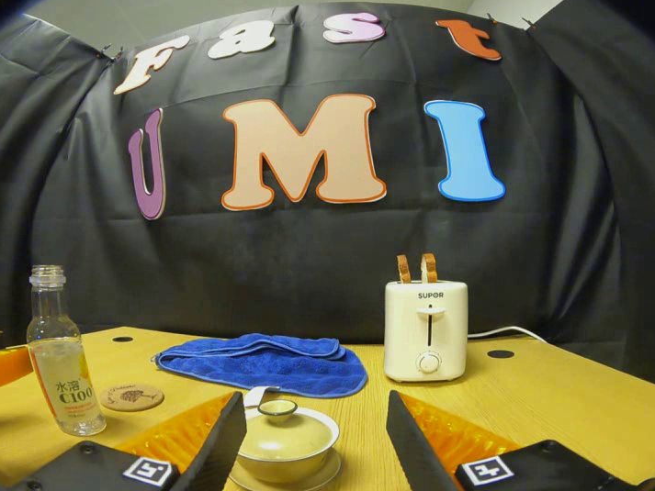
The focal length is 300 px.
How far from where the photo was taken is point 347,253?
0.700 meters

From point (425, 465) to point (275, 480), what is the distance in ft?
0.477

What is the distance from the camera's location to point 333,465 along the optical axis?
0.173 meters

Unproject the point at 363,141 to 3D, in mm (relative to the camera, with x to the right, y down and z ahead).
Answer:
(91, -299, 706)

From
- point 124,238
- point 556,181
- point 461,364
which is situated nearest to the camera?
point 461,364

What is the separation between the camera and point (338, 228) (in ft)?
2.308

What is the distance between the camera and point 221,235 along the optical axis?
70.9 cm

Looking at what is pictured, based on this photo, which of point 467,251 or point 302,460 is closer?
point 302,460

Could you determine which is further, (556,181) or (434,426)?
(556,181)

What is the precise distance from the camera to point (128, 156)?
72.8 centimetres

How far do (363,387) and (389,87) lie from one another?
830mm

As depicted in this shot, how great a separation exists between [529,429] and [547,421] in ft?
0.112

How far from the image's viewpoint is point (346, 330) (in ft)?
2.325

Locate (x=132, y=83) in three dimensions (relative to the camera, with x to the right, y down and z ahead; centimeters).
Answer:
(-71.9, -71.9, 78.2)

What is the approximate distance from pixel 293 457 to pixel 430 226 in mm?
639

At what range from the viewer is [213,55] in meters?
0.765

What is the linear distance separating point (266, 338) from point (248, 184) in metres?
0.425

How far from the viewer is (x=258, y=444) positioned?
0.498 feet

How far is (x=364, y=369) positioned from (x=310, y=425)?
36.3 centimetres

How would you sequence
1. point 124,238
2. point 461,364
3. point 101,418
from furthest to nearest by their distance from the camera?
point 124,238
point 461,364
point 101,418

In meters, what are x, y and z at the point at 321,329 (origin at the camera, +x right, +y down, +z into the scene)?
(-0.013, 0.240, 0.716)

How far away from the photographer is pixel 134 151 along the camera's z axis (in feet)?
2.339
